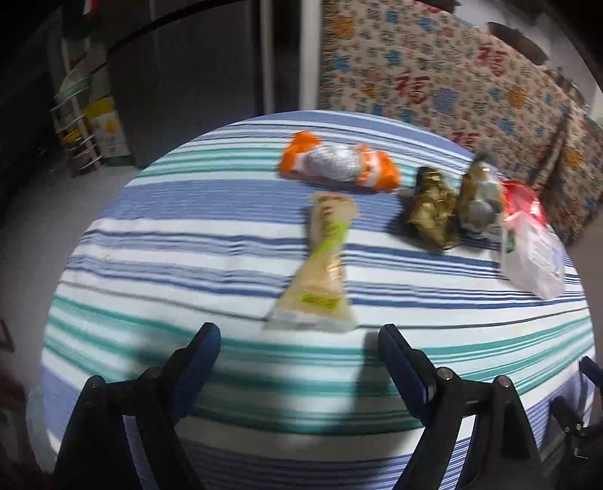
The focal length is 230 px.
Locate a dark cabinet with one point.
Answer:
(189, 75)

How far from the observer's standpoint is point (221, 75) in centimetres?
59.2

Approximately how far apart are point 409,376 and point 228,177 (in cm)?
21.1

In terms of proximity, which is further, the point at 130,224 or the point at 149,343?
the point at 130,224

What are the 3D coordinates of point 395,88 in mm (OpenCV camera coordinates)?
(319, -560, 544)

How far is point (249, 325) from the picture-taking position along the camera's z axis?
12.5 cm

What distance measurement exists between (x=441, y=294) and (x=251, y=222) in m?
0.150

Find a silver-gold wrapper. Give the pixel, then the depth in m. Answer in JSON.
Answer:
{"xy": [479, 203], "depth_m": 0.139}

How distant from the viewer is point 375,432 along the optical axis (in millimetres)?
91

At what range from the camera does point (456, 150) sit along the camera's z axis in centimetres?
29.0

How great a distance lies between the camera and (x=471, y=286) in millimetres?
144

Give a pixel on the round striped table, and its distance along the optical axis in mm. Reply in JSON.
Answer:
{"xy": [170, 263], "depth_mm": 145}

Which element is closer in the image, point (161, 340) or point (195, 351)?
point (195, 351)

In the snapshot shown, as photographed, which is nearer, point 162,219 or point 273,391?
point 273,391

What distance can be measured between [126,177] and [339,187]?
1.448m

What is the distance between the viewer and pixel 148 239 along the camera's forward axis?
0.515 feet

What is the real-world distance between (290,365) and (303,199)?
0.129 m

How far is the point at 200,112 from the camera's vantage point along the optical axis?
73.4cm

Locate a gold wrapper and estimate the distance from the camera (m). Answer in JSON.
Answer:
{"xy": [432, 216], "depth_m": 0.154}

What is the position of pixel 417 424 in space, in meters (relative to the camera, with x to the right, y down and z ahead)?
(0.067, 0.091, 0.091)

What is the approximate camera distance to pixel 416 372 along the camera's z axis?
72 millimetres

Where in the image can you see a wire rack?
[83,124]

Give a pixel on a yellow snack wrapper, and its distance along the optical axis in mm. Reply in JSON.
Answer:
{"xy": [320, 263], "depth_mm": 124}
